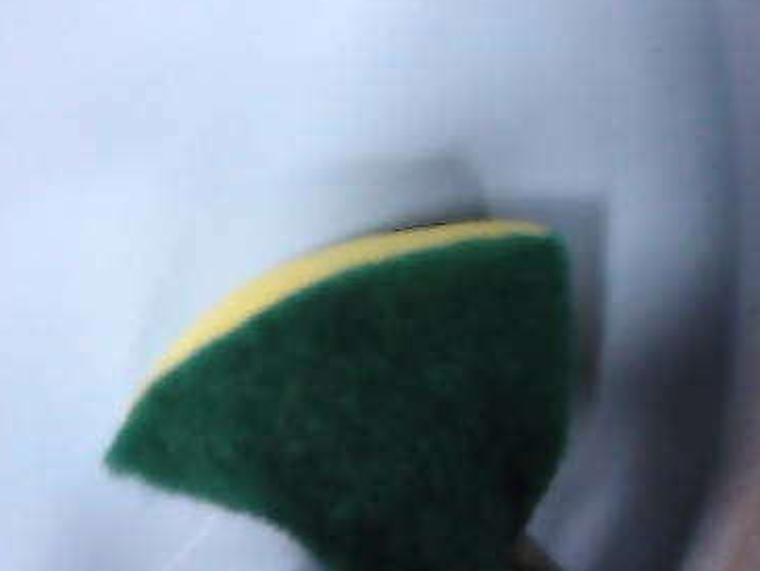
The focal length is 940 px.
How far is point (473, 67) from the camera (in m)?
0.139
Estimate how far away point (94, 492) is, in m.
0.144
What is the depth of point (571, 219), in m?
0.151
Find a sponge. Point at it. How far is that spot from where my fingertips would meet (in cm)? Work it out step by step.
Where the fingertips would meet: pixel (461, 547), depth ≈ 13.4 cm
Sponge: pixel (369, 401), depth ≈ 11.3 cm
Forward = object depth − fingertip depth = 11.3 − 13.4 = -2.1 cm
Right of the fingertips ≈ -1.1 cm
Down from the fingertips ≈ -2.2 cm
Distance = √(forward² + right² + down²) = √((-2.1)² + (-1.1)² + (-2.2)²) = 3.2 cm
